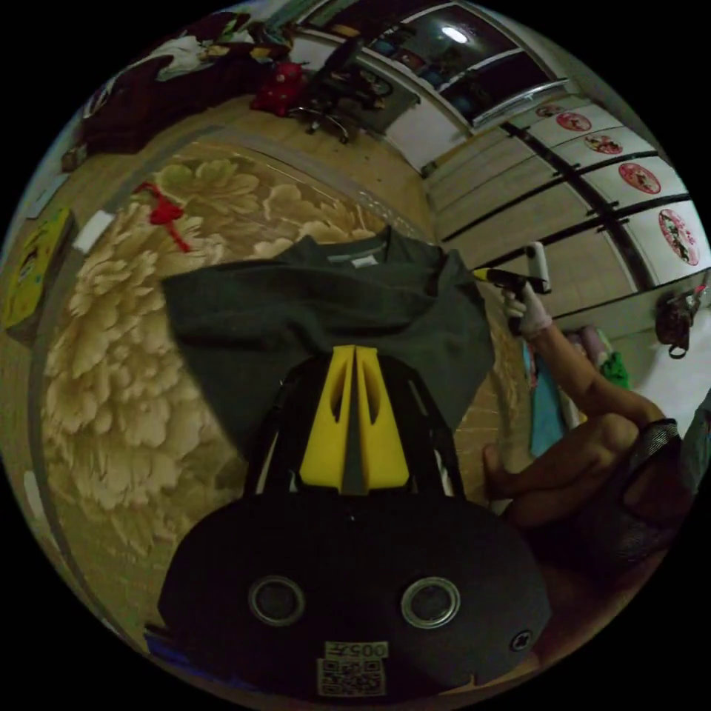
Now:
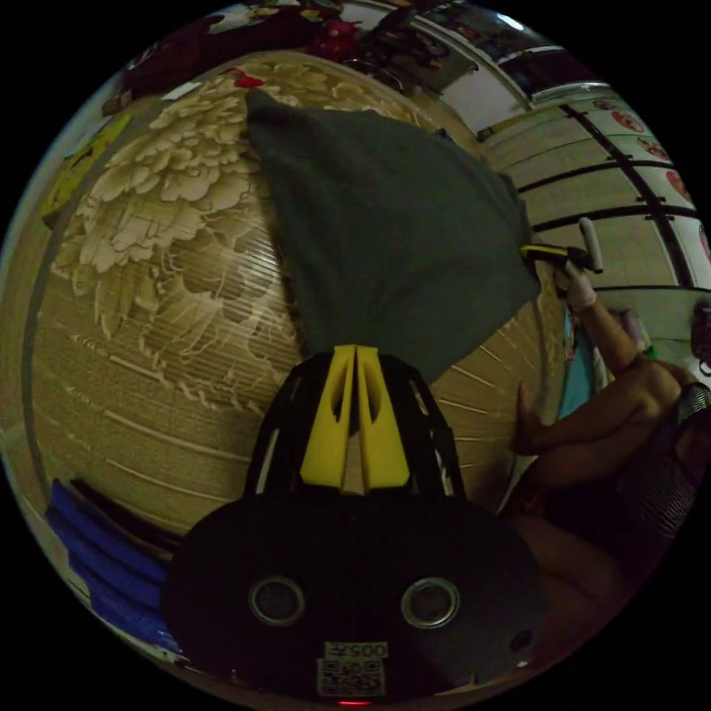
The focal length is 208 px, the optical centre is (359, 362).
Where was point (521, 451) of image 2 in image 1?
[496, 497]
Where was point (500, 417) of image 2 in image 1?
[467, 491]
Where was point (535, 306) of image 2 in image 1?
[491, 373]
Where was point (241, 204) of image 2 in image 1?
[204, 441]
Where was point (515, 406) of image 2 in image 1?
[482, 470]
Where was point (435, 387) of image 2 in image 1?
hidden
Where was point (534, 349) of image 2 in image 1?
[494, 412]
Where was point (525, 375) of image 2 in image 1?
[488, 442]
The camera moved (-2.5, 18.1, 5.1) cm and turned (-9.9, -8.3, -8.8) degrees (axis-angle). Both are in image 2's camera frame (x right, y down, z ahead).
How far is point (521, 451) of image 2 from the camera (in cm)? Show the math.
In image 1: (496, 497)
Lens distortion: too large to triangulate
Depth ≈ 49.4 cm
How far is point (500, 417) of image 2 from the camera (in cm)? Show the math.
In image 1: (467, 491)
Lens distortion: too large to triangulate
Depth ≈ 40.9 cm
